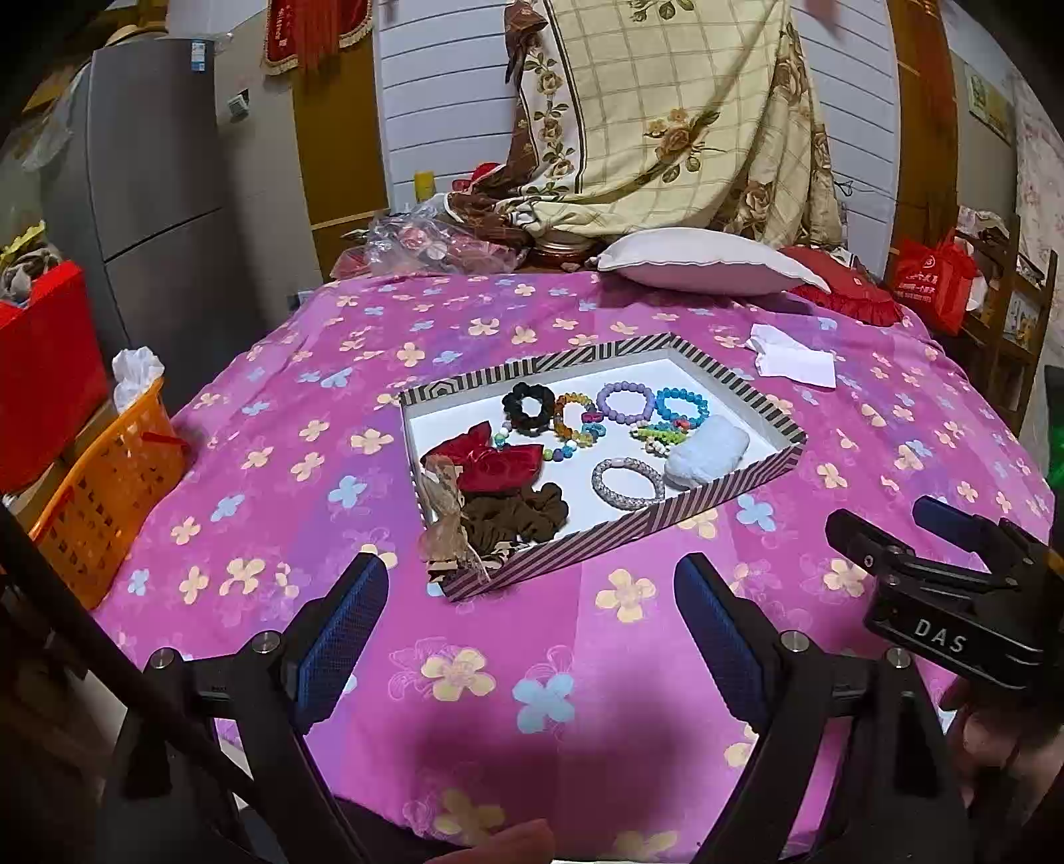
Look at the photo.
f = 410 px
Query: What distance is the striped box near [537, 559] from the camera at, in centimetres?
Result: 25
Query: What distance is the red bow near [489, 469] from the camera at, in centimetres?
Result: 31
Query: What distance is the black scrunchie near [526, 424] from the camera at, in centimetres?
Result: 38
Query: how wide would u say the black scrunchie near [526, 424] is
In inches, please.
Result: 2
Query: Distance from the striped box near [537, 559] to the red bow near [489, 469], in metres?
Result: 0.09
